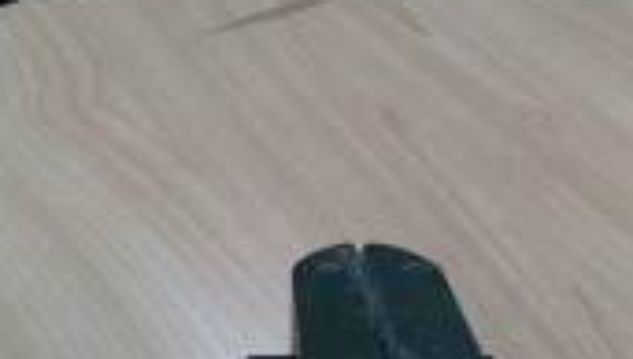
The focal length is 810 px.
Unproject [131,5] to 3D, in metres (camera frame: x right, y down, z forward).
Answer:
(-0.093, -0.086, 0.411)

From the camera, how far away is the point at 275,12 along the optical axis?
0.41 metres

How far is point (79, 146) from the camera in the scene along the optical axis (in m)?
0.34

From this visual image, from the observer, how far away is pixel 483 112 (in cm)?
36.3

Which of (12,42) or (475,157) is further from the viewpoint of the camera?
(12,42)

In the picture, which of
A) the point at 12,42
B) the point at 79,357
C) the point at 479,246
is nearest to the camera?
the point at 79,357

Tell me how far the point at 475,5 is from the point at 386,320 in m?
0.35

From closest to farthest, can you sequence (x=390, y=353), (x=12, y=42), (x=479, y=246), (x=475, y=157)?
(x=390, y=353) < (x=479, y=246) < (x=475, y=157) < (x=12, y=42)

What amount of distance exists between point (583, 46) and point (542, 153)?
0.08 m

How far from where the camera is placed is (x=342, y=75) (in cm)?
37.8

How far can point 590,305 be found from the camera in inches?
11.47

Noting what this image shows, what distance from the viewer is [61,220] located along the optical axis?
1.022ft

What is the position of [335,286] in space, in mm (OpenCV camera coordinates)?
(2, 13, 97)

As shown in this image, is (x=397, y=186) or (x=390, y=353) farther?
(x=397, y=186)

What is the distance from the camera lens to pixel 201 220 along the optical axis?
31.4 cm

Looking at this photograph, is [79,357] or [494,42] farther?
[494,42]

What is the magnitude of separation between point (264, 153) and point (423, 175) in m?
0.07

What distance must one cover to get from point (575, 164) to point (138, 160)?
0.599 ft

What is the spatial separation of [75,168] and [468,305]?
0.550 ft

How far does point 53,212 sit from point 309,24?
16.1 cm

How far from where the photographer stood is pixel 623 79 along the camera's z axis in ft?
1.26

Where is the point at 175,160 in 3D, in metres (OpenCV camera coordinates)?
(-0.059, -0.007, 0.336)

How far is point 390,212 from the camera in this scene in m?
0.32
